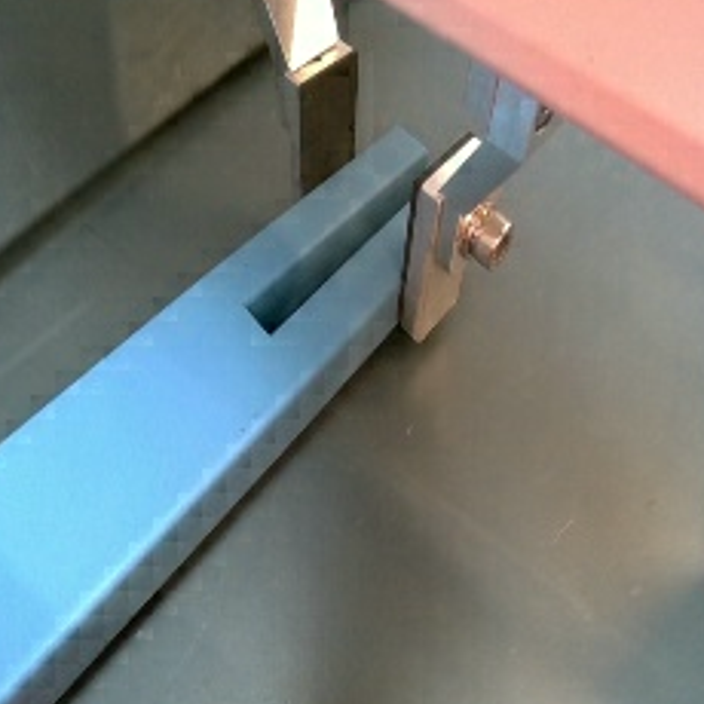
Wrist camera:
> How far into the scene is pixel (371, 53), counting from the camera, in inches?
Approx. 9 in
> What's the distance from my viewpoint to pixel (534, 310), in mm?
Approx. 155 mm
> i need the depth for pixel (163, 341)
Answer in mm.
Approx. 113 mm
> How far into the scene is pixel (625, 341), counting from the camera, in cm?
Approx. 15 cm
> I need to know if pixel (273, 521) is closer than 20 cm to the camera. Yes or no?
Yes
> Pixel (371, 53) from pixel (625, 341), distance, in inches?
Approx. 6 in
